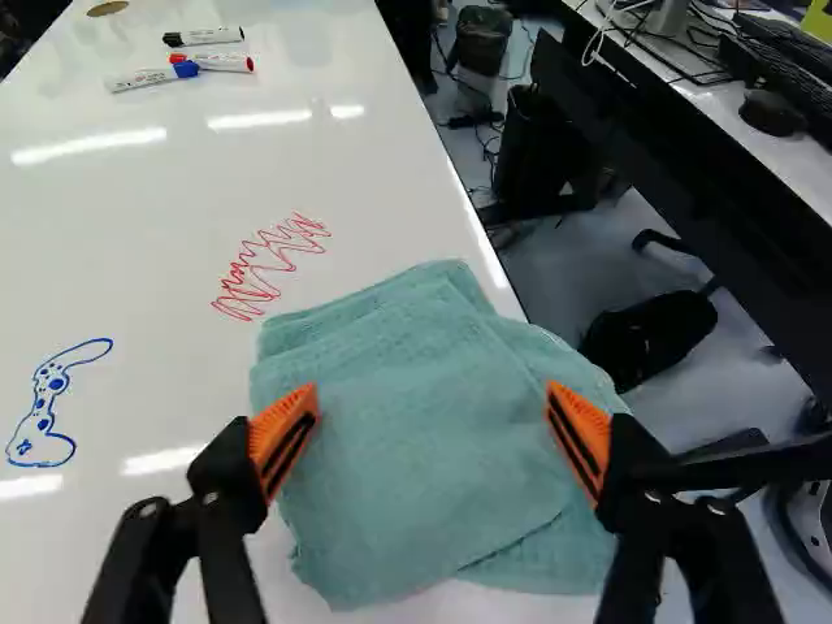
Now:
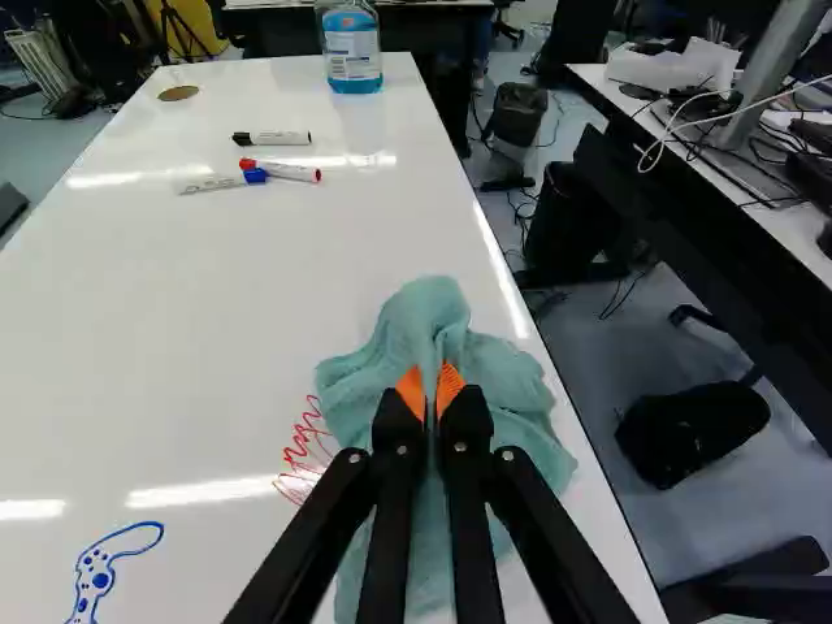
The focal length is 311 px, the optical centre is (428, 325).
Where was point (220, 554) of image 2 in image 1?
[165, 355]
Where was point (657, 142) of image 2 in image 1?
[597, 32]
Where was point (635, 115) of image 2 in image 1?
[579, 7]
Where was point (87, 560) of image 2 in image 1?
[44, 372]
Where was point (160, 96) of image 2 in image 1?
[88, 13]
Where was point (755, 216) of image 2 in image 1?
[682, 91]
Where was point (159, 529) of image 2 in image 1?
[108, 343]
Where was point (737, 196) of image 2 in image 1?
[667, 75]
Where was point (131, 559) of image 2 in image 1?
[84, 366]
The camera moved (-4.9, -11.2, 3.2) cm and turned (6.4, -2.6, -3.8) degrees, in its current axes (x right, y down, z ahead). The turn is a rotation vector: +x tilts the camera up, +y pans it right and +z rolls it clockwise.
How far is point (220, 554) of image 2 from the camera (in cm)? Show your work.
Match in image 1: (165, 355)
Lens distortion: small
With the camera's turn undone = (165, 355) rotated by (-6.4, 2.6, 3.8) degrees = (182, 372)
Disparity in y = 372 - 554 = -182 px
Pixels from centre = 372 - 325 = 47 px
Depth = (focal length * move down - pixels from centre * move ahead) / disparity = (311 * (-11.2) - 47 * 3.2) / (-182) = (-3483.2 - 150.4) / (-182) = -3633.6 / (-182) = 20.0 cm
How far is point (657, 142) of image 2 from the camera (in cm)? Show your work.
Match in image 1: (597, 32)
Lens distortion: too large to triangulate
Depth by eye ~ 54.1 cm
